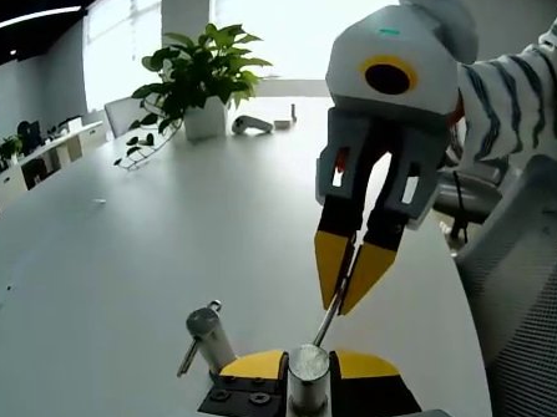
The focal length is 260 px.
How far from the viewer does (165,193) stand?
43.8cm

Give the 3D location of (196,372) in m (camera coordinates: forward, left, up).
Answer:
(0.161, 0.064, -0.119)

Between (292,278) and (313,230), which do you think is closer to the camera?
(292,278)

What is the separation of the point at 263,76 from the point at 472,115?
7.944 ft

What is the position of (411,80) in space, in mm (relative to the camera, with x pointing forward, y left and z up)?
(108, -64, 66)

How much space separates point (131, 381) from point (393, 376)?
0.624ft

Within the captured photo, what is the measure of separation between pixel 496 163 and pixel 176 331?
1.608m

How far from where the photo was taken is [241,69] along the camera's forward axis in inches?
29.25

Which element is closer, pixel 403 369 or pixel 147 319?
pixel 403 369

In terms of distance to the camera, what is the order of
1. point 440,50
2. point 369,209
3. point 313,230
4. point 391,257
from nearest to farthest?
point 440,50
point 391,257
point 313,230
point 369,209

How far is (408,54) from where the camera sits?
0.324ft

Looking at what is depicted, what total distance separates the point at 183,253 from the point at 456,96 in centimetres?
29.4

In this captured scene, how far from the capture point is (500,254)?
0.651ft

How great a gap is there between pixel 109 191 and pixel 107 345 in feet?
1.322

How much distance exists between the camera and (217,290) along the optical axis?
0.773 feet

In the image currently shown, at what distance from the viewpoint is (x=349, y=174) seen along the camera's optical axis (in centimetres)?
15.5

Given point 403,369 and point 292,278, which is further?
point 292,278

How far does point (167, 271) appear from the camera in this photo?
0.857 ft

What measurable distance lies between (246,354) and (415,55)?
0.715ft

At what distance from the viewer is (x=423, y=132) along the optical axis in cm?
14.2

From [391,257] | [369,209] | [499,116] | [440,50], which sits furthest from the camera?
[369,209]

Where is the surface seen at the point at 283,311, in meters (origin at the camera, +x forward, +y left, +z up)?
(0.211, -0.003, -0.087)

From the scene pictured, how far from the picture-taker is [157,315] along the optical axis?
0.209 m
